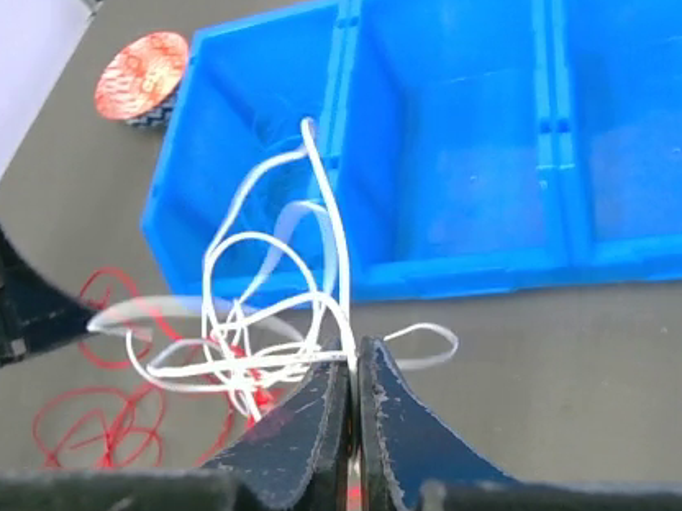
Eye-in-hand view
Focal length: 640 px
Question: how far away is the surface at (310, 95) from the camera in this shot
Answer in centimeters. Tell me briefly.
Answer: Relative to the camera, the surface at (310, 95) sits at a depth of 61.7cm.

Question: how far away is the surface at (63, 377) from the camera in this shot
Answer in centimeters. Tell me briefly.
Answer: Relative to the camera, the surface at (63, 377) sits at a depth of 60.3cm.

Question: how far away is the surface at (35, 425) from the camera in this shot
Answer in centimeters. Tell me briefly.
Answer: Relative to the camera, the surface at (35, 425) sits at a depth of 59.0cm.

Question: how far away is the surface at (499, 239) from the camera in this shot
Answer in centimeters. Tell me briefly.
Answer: Relative to the camera, the surface at (499, 239) sits at a depth of 48.6cm.

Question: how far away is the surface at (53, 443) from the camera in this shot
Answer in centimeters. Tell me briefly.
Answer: Relative to the camera, the surface at (53, 443) sits at a depth of 57.1cm.

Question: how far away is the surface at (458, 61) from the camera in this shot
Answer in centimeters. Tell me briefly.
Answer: Relative to the camera, the surface at (458, 61) sits at a depth of 55.7cm.

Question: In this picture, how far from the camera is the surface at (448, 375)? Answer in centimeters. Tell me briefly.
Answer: From where the picture was taken, the surface at (448, 375) is about 45.5cm away.

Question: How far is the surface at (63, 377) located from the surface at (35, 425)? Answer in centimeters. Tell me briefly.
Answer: The Euclidean distance from the surface at (63, 377) to the surface at (35, 425) measures 4.7cm.

